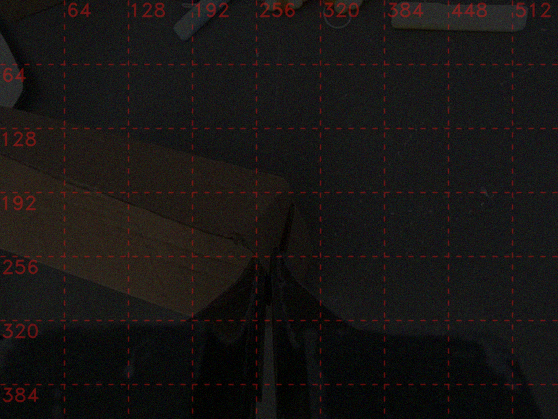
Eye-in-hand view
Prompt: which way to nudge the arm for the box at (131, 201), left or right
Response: left

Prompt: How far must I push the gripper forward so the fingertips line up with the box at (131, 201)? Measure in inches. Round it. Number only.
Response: 1

